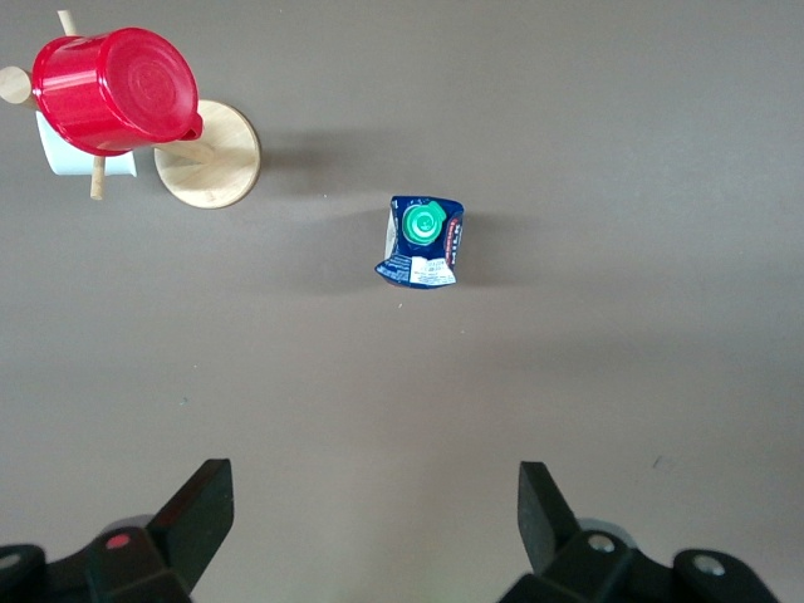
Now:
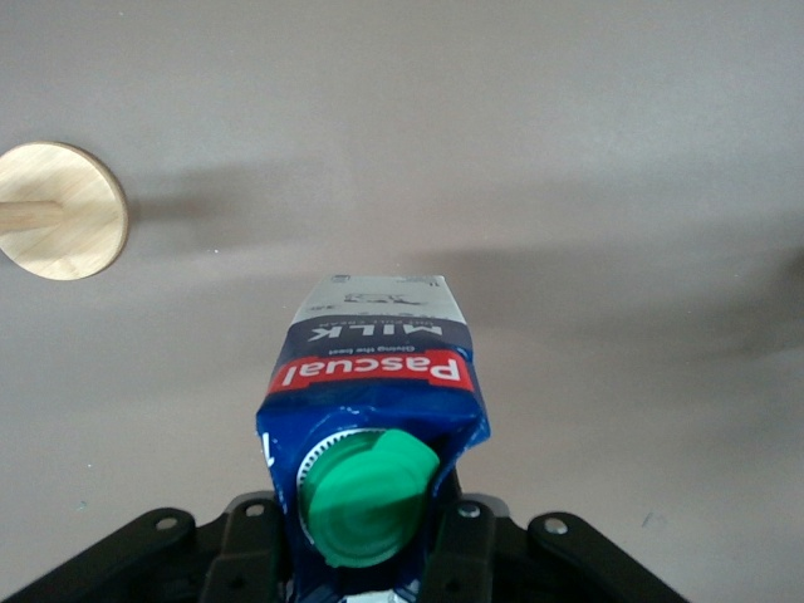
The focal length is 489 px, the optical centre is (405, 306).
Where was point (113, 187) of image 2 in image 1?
[254, 138]
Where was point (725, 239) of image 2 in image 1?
[730, 222]
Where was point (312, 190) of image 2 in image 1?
[405, 154]
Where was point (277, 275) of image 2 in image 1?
[369, 220]
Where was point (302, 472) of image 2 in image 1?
moved
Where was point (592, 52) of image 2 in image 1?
[631, 67]
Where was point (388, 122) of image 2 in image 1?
[470, 107]
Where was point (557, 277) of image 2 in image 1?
[592, 240]
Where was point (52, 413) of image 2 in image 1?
[173, 318]
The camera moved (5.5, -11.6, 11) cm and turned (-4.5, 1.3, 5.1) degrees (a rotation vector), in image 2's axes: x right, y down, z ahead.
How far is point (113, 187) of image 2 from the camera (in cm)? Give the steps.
Match in image 1: (254, 138)
Lens distortion: small
Corrected for the turn = (254, 138) rotated by (4.5, -1.3, -5.1) degrees = (220, 108)
Shift in x = 220 - 113 = 107 px
Pixels from centre = 220 - 405 = -185 px
Depth = (focal length * move right - pixels from centre * move ahead) / shift = (489 * 5.5 - (-185) * 11) / 107 = (2689.5 - (-2035)) / 107 = 4724.5 / 107 = 44.2 cm
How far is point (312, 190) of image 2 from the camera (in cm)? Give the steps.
Match in image 1: (405, 154)
Lens distortion: small
Corrected for the turn = (405, 154) rotated by (4.5, -1.3, -5.1) degrees = (378, 112)
Shift in y = 112 - 190 = -78 px
Pixels from centre = 112 - 306 = -194 px
Depth = (focal length * move down - pixels from centre * move ahead) / shift = (489 * (-11.6) - (-194) * 11) / (-78) = (-5672.4 - (-2134)) / (-78) = -3538.4 / (-78) = 45.4 cm
